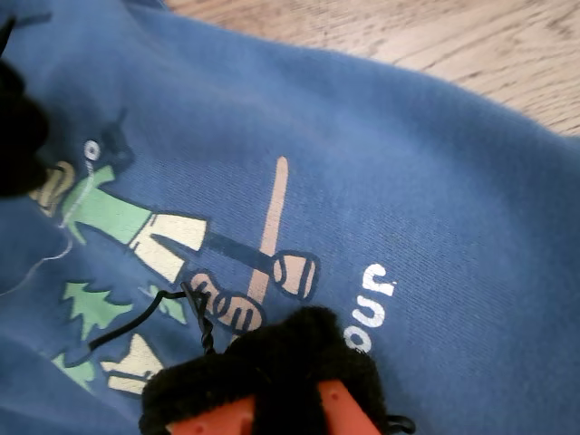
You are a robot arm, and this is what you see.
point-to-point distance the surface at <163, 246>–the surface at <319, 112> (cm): 7.9
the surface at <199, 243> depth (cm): 11.6
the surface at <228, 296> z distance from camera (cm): 11.2
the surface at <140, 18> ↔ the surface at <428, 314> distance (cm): 16.8
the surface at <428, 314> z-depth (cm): 10.0
